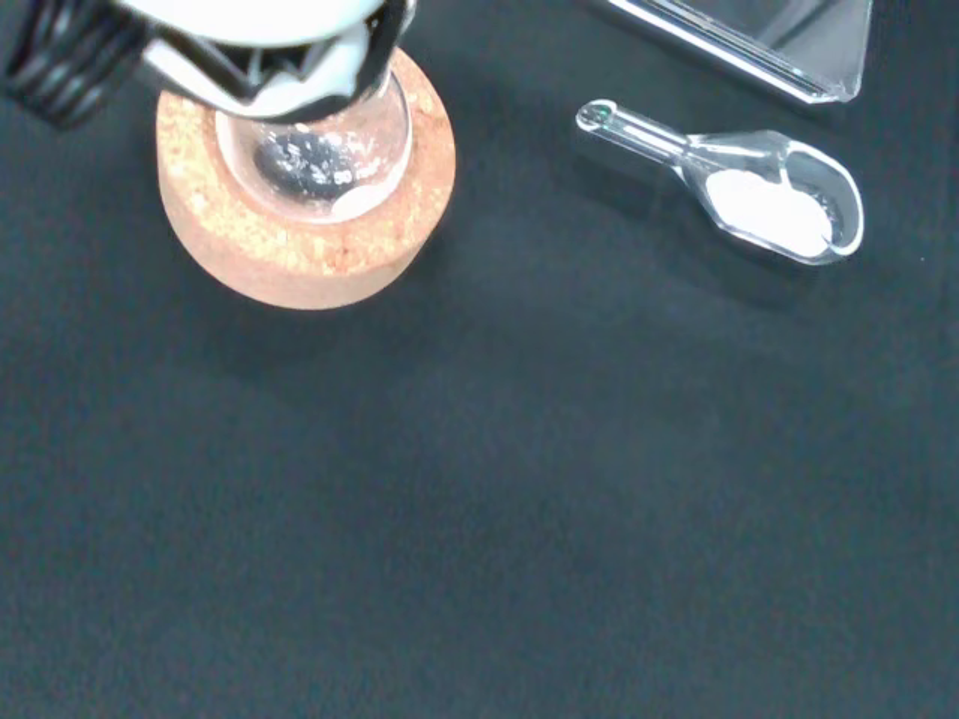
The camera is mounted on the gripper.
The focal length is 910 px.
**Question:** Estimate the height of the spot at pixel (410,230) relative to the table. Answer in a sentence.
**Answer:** It's 2.8 cm up.

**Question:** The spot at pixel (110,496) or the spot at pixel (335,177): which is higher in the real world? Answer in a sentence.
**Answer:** The spot at pixel (335,177) is higher.

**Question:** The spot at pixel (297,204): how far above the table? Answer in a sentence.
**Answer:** It's 2.9 cm up.

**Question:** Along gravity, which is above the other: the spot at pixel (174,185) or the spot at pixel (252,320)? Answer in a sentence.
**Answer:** The spot at pixel (174,185) is higher.

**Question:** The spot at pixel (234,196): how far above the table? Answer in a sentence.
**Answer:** Its height is 2.8 cm.

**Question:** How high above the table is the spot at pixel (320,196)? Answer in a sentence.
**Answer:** Its height is 3.0 cm.

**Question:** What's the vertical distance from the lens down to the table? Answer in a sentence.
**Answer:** It's 25.2 cm up.

